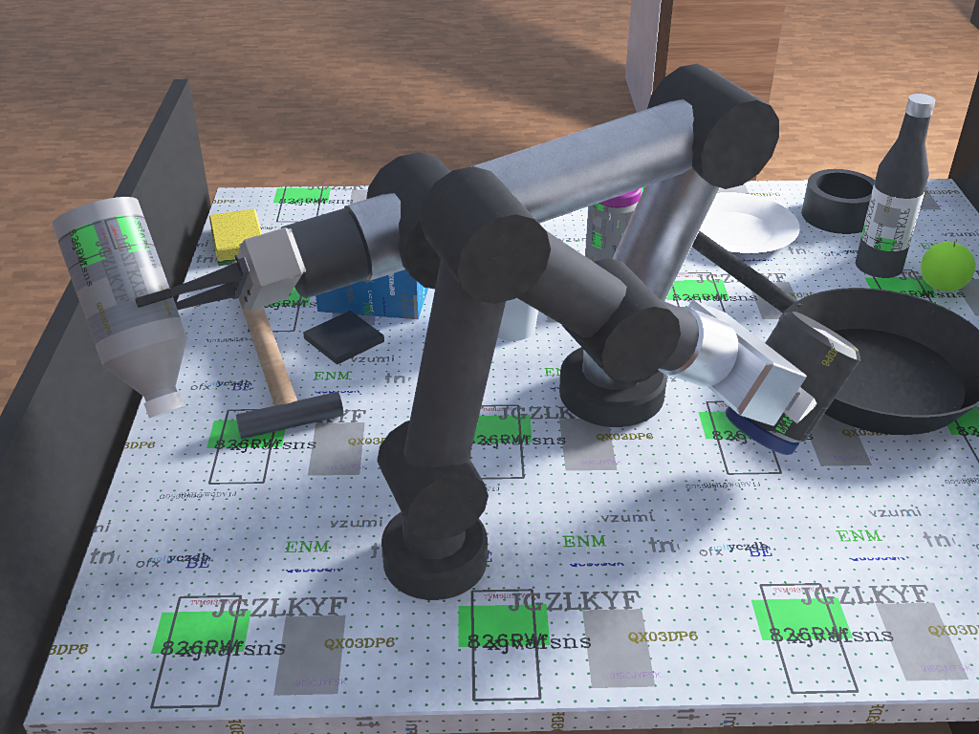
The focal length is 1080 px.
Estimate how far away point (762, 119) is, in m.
1.001
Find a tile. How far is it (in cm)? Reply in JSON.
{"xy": [343, 336], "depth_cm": 126.8}
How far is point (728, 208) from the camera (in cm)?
151.7
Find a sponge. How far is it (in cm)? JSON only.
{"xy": [232, 232], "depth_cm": 142.8}
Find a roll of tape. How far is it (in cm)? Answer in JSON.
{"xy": [836, 208], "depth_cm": 145.6}
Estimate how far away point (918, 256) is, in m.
1.428
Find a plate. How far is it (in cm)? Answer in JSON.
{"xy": [750, 224], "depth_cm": 148.8}
